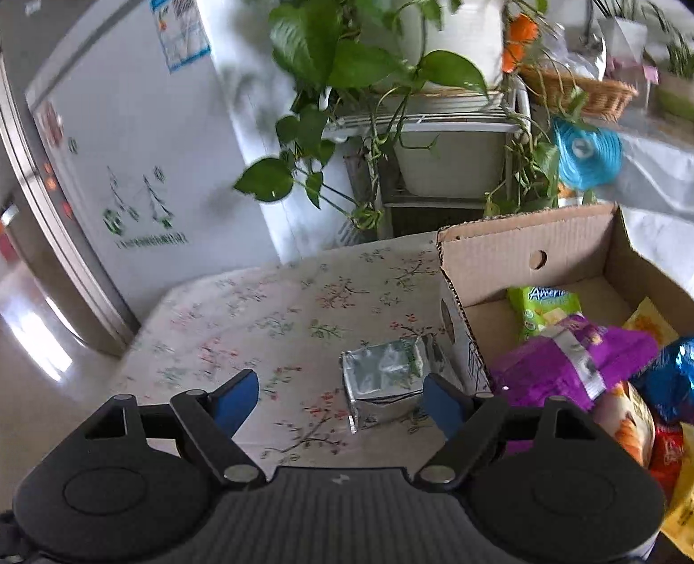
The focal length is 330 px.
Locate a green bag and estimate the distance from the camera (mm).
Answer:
[543, 307], 238 mm

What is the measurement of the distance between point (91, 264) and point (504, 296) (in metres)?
0.826

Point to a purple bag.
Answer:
[570,365]

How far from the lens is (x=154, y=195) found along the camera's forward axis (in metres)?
0.415

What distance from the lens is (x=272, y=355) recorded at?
301mm

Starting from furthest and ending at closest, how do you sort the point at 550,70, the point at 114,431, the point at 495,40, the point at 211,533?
the point at 550,70 > the point at 495,40 > the point at 114,431 > the point at 211,533

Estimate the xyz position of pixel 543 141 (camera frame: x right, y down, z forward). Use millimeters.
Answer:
(213, -155, 293)

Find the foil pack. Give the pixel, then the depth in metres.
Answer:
(386, 383), 0.221 metres

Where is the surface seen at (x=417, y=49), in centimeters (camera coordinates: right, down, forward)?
(6.4, -21.2, 24.5)

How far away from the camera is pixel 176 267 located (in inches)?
20.08

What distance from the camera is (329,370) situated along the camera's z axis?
0.273 m

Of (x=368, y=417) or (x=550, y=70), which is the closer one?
(x=368, y=417)

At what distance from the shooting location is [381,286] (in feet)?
1.171

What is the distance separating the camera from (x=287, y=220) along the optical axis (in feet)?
1.405

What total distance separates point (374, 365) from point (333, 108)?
252mm

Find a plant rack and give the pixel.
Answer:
(440,128)

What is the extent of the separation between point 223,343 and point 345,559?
0.322 m

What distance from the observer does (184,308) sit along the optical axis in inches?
15.72

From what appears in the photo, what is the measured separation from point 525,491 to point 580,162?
17.14 inches

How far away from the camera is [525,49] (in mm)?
326

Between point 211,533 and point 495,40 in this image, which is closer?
point 211,533

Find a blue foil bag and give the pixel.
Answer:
(677, 379)
